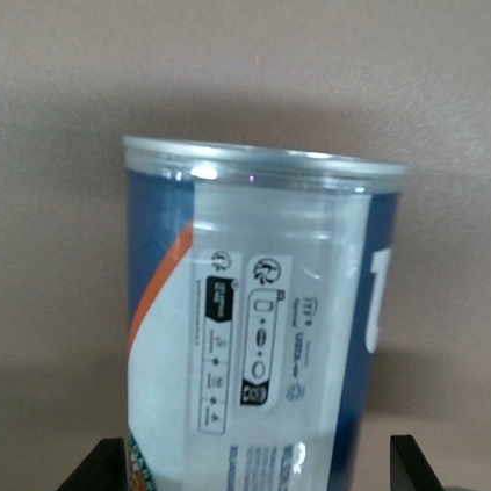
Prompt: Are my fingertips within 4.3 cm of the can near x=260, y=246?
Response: no

